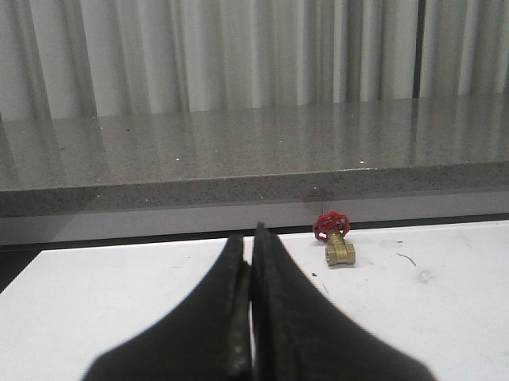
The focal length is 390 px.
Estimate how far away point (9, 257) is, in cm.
56.8
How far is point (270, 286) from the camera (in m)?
0.087
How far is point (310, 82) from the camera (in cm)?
119.4
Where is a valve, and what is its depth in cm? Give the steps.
Location: (331, 226)
Edges: (328, 213), (338, 263)
Apparent span = √((338 - 328)² + (263 - 213)²) = 51 px
Actual span ≈ 7.0 cm
Depth = focal length × actual span / apparent span = 390 × 7.0 / 51 = 53.5 cm
